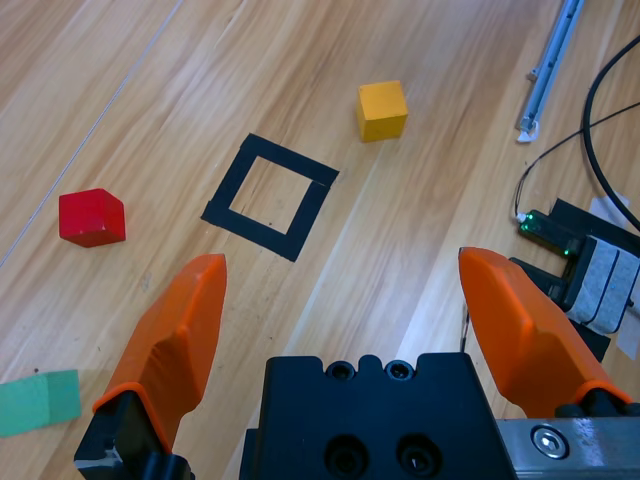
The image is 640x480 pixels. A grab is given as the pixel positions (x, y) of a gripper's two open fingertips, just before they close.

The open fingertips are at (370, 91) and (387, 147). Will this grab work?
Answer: Yes

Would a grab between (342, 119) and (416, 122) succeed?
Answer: Yes

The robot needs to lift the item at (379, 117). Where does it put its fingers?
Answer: [[347, 123], [409, 113]]

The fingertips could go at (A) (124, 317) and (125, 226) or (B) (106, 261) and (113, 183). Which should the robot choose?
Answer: B

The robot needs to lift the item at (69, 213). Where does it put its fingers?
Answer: [[66, 250], [120, 186]]

